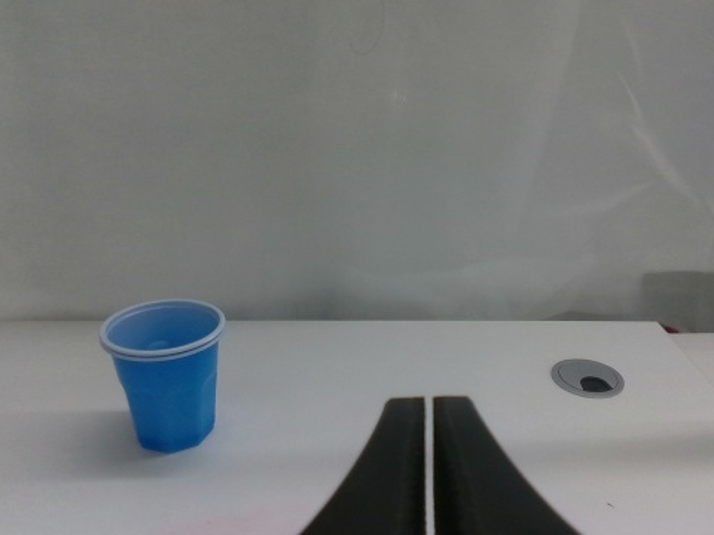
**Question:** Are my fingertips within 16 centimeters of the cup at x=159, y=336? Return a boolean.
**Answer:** False

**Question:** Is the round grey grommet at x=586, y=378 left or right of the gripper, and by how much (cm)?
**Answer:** 13.8 to the right

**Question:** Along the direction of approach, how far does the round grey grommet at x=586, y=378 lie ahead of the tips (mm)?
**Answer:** 377

